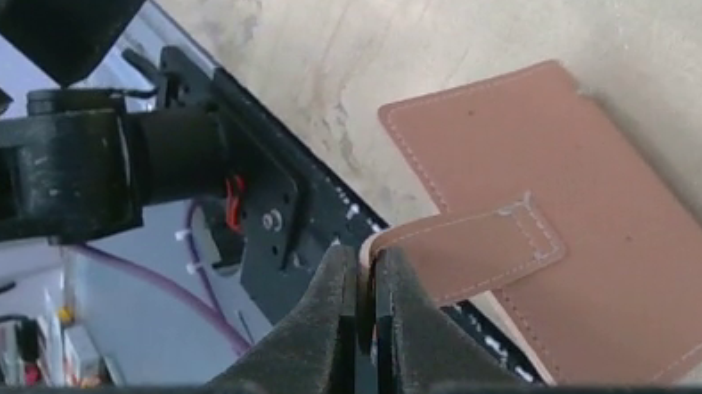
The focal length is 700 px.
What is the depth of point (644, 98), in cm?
24.6
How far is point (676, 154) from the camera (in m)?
0.24
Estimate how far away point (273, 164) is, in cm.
43.0
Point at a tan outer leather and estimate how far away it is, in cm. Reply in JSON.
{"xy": [585, 236], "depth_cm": 20.5}
